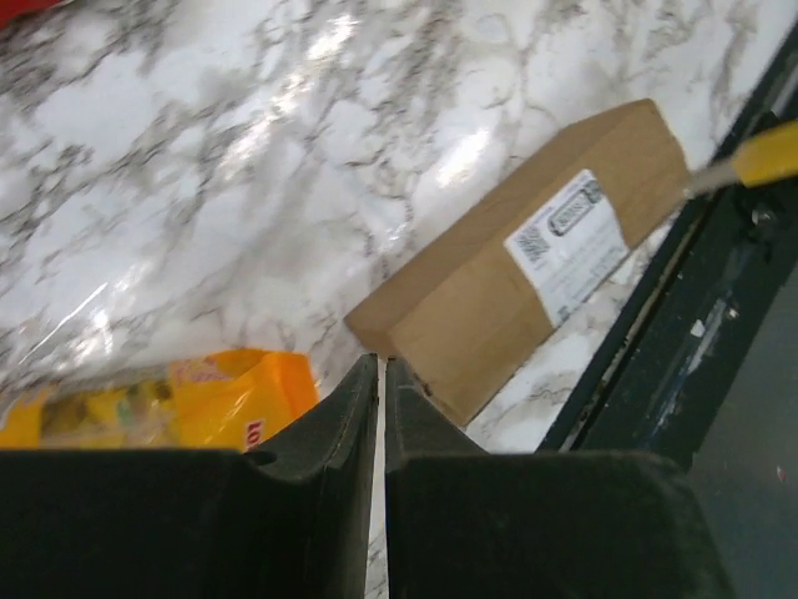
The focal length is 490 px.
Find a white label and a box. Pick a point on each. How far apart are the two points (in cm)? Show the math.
White label: at (569, 246), depth ~ 28.7 cm
Box: at (469, 308), depth ~ 26.0 cm
Difference in the image plane ~ 7.2 cm
Depth difference = 28.7 - 26.0 = 2.7 cm
Straight-line distance = sqrt(difference in the image plane**2 + depth difference**2) = sqrt(7.2**2 + 2.7**2) = 7.7 cm
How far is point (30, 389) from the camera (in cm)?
24.4
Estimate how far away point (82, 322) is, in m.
0.252
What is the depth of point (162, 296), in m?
0.267
